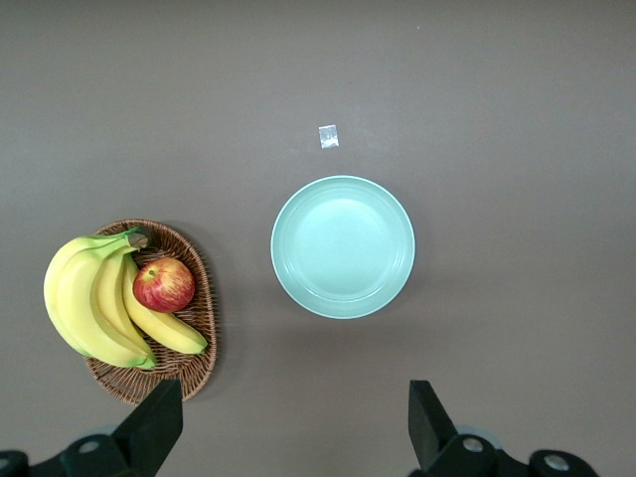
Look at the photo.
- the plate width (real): 0.197 m
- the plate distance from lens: 0.546 m
